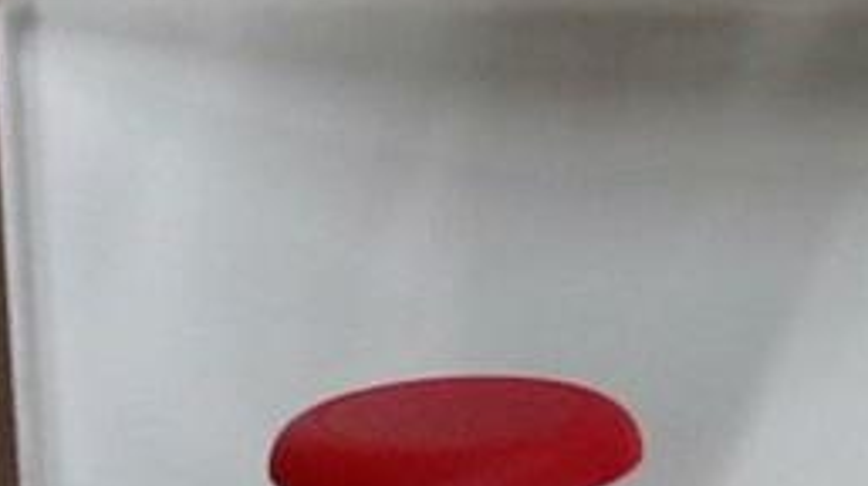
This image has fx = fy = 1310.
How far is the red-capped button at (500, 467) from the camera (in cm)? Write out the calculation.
Real size ≈ 3.8 cm
Edges: (271, 467), (633, 467)
Size in pixels = 633 - 271 = 362 px
Distance from the camera = focal length * real size / size in pixels = 1310 * 3.8 / 362 = 13.8 cm
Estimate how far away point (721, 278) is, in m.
0.221
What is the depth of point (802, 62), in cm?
21.7
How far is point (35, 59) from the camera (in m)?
0.193
